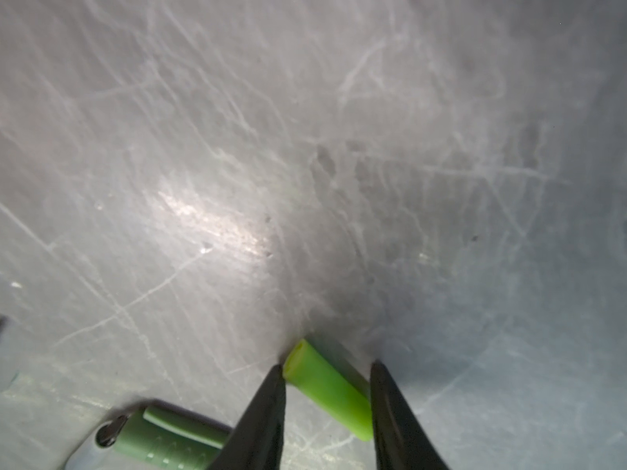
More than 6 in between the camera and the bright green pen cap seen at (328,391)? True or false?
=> False
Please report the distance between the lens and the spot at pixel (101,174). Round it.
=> About 3 in
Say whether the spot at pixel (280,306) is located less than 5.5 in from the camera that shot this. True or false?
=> True
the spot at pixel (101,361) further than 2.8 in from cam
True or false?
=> True
